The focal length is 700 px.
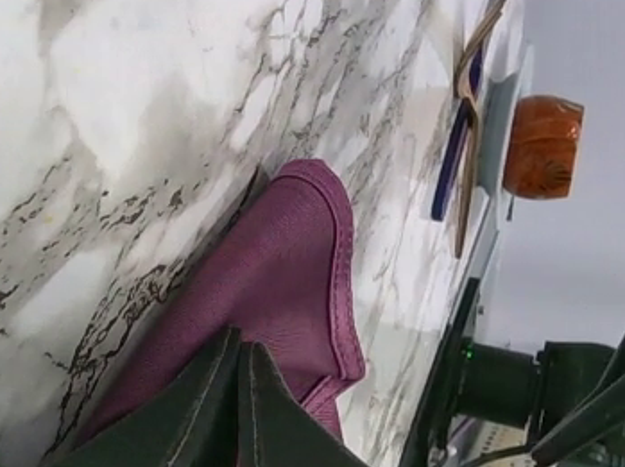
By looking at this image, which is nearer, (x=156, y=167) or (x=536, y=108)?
(x=156, y=167)

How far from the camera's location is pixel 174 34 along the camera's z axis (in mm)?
119

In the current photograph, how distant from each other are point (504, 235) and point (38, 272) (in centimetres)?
78.0

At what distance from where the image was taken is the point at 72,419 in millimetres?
108

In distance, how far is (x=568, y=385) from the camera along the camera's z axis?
1.763ft

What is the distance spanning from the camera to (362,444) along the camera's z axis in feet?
1.079

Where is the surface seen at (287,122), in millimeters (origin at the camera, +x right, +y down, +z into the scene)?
(-7, -27, 173)

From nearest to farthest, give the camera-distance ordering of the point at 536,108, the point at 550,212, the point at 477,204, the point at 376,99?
the point at 376,99
the point at 536,108
the point at 477,204
the point at 550,212

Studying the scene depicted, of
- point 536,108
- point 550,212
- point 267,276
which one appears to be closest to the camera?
point 267,276

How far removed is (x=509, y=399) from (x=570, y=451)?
1.394 ft

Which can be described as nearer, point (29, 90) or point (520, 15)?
point (29, 90)

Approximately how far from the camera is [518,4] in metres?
0.619

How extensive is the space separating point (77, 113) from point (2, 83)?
0.015 meters

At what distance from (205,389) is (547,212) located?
765 mm

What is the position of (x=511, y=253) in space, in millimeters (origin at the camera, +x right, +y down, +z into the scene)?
(235, 24, 857)

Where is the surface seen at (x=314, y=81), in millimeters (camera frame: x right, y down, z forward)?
(0, -40, 186)

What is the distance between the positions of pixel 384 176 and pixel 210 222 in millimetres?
142

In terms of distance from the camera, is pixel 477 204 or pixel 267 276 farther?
pixel 477 204

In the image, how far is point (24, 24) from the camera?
86 mm

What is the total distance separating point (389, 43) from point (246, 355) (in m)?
0.154

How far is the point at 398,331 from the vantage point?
36.2 centimetres

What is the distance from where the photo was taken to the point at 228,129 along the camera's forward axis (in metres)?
0.144

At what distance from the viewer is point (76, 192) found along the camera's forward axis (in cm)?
10.0
